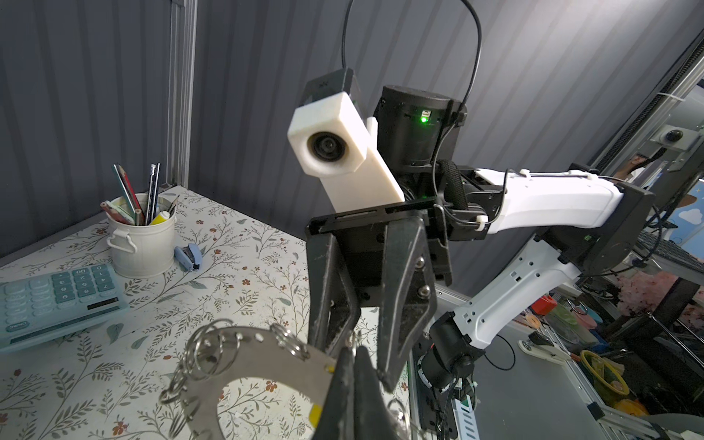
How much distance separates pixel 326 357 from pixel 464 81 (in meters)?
0.625

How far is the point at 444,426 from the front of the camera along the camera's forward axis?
445 mm

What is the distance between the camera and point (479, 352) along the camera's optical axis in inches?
17.16

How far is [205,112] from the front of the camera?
65.1 centimetres

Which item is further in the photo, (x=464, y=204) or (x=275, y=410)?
(x=275, y=410)

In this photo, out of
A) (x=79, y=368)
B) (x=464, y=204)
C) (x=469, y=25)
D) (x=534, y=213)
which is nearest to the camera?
(x=464, y=204)

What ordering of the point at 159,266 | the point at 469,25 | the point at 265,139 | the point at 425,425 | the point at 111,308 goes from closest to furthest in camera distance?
1. the point at 111,308
2. the point at 425,425
3. the point at 159,266
4. the point at 469,25
5. the point at 265,139

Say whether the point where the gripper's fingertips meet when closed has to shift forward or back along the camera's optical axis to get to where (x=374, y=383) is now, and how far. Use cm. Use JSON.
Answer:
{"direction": "back", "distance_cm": 2.0}

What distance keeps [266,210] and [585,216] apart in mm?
714

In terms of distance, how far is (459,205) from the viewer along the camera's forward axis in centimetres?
24.4

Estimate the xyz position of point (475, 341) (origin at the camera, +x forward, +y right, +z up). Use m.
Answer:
(0.425, 0.212, -0.195)

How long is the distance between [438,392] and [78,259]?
2.320ft

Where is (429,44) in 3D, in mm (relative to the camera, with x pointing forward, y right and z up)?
(531, 166, 354)

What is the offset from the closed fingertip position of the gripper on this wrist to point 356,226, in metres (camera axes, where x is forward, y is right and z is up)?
(0.069, 0.004, 0.047)

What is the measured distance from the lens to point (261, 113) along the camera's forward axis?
2.078 feet

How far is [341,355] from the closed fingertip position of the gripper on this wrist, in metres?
0.009

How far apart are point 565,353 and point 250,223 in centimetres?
96.6

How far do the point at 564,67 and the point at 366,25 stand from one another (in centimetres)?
42.8

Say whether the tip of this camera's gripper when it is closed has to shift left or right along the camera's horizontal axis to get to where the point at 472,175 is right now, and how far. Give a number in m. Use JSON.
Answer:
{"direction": "right", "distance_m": 0.149}

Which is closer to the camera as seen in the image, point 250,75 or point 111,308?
point 111,308

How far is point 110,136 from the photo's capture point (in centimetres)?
51.0

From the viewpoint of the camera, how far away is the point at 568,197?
0.293 metres

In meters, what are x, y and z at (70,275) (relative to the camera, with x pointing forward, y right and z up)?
(0.397, -0.454, -0.084)

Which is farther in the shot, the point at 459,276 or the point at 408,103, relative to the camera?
the point at 459,276

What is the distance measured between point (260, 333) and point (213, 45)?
0.701 meters

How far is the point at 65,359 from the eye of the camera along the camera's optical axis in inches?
12.97

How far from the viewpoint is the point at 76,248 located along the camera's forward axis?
1.478 feet
